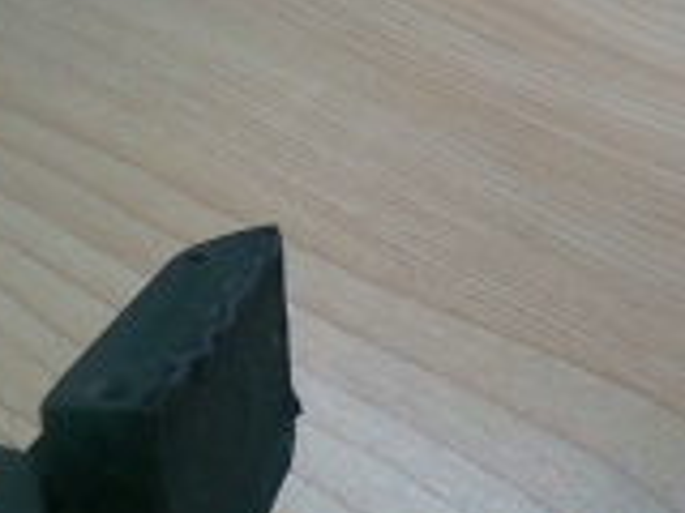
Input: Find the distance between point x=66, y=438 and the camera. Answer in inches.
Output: ~2.8 in
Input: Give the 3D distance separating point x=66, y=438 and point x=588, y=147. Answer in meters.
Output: ~0.143 m
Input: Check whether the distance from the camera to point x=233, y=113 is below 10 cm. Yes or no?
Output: no
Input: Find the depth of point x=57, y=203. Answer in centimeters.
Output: ~22.2 cm
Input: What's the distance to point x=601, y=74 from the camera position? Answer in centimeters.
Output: ~20.5 cm
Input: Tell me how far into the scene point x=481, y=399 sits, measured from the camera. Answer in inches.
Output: ~6.1 in
